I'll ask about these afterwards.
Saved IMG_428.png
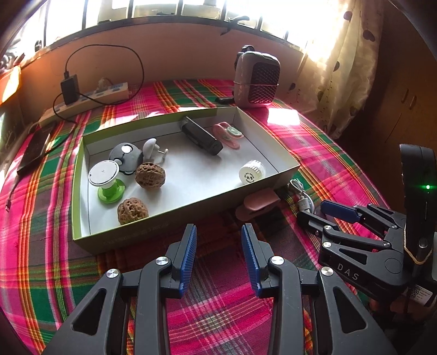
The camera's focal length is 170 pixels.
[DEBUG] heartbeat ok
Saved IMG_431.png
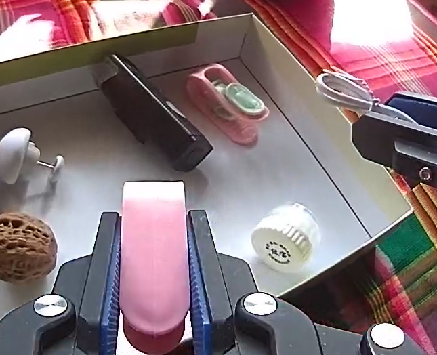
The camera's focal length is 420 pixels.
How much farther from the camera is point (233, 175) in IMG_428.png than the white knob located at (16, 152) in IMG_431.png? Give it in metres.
0.040
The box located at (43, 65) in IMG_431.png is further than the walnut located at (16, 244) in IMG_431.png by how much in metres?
0.050
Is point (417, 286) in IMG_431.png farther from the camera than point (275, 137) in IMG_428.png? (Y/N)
N
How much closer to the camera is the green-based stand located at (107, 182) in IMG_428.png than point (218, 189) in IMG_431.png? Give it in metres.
0.076
